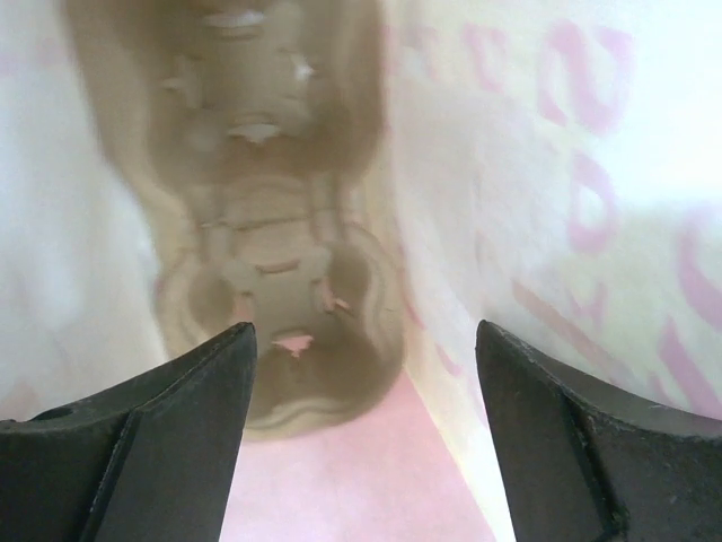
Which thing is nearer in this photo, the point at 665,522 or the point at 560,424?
the point at 665,522

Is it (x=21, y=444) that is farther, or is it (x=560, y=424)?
(x=560, y=424)

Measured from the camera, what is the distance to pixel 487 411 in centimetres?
13.5

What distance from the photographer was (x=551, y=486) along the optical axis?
0.09m

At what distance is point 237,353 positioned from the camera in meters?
0.12

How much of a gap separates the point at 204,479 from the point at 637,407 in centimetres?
9.2

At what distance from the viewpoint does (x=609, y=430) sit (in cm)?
6.7

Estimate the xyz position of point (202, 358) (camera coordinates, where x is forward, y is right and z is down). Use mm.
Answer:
(107, -41, 20)

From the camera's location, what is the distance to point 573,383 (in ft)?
0.30

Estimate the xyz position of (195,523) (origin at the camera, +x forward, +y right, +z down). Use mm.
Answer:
(97, -38, 54)

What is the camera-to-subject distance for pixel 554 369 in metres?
0.10

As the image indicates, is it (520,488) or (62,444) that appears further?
(520,488)

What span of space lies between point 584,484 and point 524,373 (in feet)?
0.10

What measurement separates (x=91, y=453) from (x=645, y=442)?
75 millimetres

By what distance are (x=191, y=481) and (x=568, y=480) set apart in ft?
0.25

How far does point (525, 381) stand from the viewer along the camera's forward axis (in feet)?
0.34

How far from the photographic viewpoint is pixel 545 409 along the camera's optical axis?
0.297 ft

